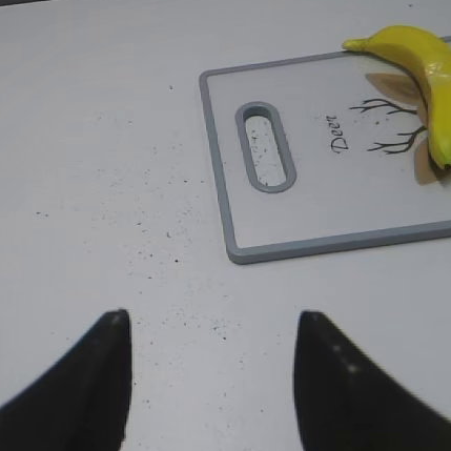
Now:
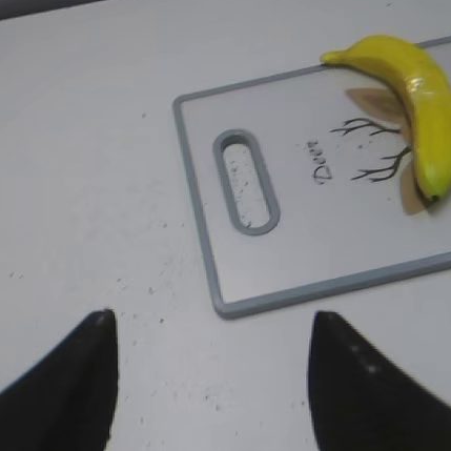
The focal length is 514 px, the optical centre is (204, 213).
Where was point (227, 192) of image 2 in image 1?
[247, 155]
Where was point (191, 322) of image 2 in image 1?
[204, 265]
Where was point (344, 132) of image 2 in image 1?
[362, 110]
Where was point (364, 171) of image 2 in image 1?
[379, 144]
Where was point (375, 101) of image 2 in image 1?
[394, 85]
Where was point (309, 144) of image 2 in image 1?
[328, 118]
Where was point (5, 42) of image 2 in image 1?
[47, 17]
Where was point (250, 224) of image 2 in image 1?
[267, 183]
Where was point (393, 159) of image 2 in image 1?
[409, 135]
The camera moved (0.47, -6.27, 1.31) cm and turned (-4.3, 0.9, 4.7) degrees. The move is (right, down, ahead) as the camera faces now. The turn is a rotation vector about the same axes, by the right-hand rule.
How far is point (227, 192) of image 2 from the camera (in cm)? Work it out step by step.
In image 1: (247, 155)
Lens distortion: small
Corrected for the turn = (247, 155) rotated by (4.3, -0.9, -4.7) degrees = (233, 113)
Shift in y = 113 − 192 = -79 px
Pixels from centre = 113 − 213 = -100 px
Depth = (focal length × move down − pixels from centre × move ahead) / shift = (514 × (-6.27) − (-100) × 1.31) / (-79) = (-3222.78 − (-131)) / (-79) = -3091.78 / (-79) = 39.1 cm
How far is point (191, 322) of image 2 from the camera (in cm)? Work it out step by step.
In image 1: (204, 265)
Lens distortion: small
Corrected for the turn = (204, 265) rotated by (4.3, -0.9, -4.7) degrees = (199, 226)
Shift in y = 226 − 322 = -96 px
Pixels from centre = 226 − 213 = 13 px
Depth = (focal length × move down − pixels from centre × move ahead) / shift = (514 × (-6.27) − 13 × 1.31) / (-96) = (-3222.78 − 17.03) / (-96) = -3239.81 / (-96) = 33.7 cm
